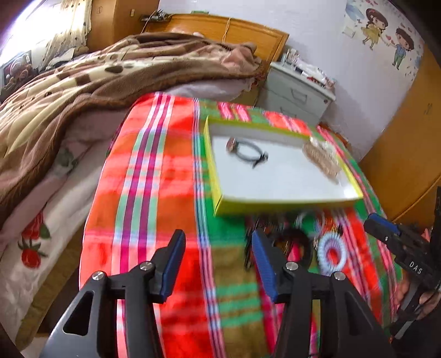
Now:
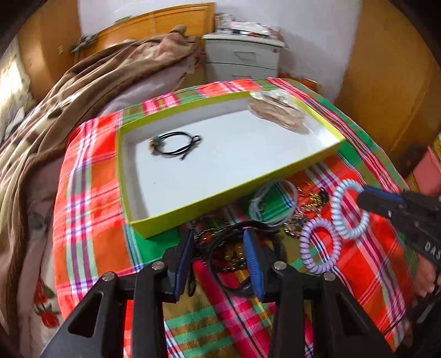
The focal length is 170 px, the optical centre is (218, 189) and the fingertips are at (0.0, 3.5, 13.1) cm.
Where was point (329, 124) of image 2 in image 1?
[355, 183]
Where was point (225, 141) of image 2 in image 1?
[284, 166]
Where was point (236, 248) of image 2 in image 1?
[284, 244]
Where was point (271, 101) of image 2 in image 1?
[321, 150]
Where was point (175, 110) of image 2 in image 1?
[251, 125]
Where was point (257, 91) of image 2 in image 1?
[314, 138]
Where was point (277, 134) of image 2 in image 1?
[317, 176]
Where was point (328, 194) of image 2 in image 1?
[342, 232]
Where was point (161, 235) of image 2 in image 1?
[231, 218]
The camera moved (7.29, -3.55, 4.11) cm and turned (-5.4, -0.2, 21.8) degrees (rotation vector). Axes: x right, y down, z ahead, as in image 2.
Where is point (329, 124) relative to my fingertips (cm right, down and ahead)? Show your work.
In image 1: (355, 183)
Lens distortion: too large to triangulate
Estimated depth ≈ 19.9 cm
Right of the camera ≈ 16.6 cm
Down from the camera ≈ -9.7 cm
From the fingertips = (right, down, depth) - fingertips = (16.6, -9.7, 19.9) - (0.0, 3.5, 13.1) = (16.6, -13.2, 6.8) cm
Between the fingers? no
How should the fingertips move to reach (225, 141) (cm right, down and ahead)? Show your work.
In image 1: (284, 166)
Lens distortion: too large to triangulate
Estimated depth ≈ 21.2 cm
Right of the camera ≈ 1.0 cm
Down from the camera ≈ -6.2 cm
From the fingertips = (right, down, depth) - fingertips = (1.0, -6.2, 21.2) - (0.0, 3.5, 13.1) = (1.0, -9.7, 8.1) cm
Between the fingers? no
